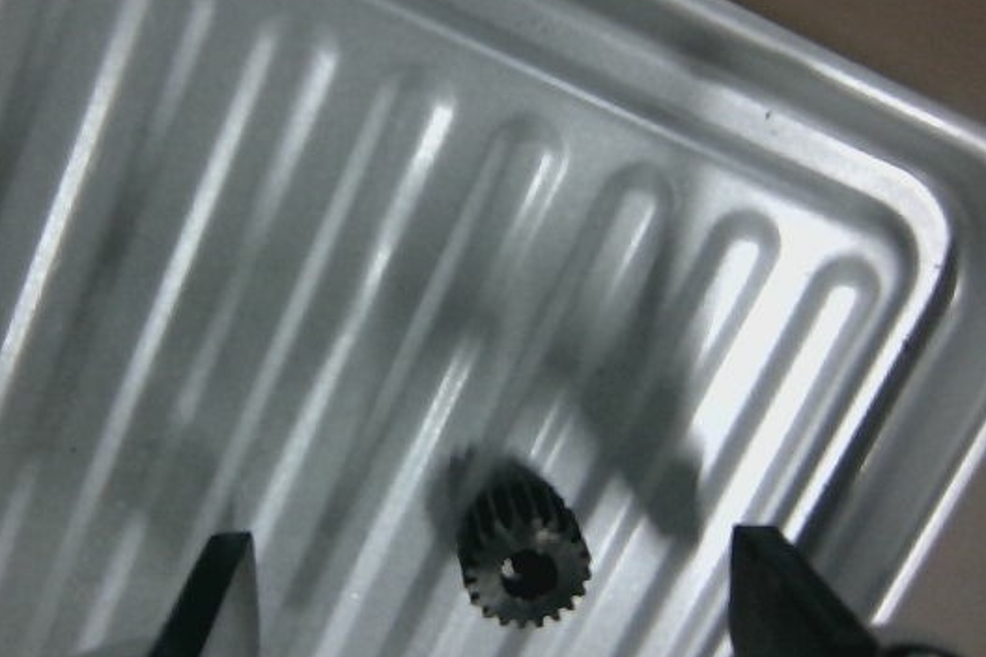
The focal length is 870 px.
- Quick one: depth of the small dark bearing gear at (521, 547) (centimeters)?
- 14.3 centimeters
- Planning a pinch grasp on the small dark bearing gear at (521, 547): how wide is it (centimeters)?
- 2.2 centimeters
